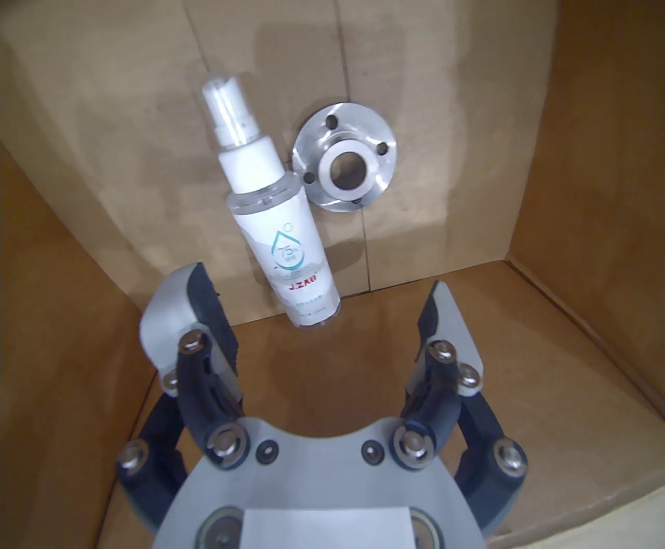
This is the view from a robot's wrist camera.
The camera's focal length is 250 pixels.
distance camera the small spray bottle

approximately 120 millimetres

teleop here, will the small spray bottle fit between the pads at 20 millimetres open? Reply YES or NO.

NO

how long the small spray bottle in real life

approximately 139 millimetres

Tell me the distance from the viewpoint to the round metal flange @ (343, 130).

approximately 121 millimetres

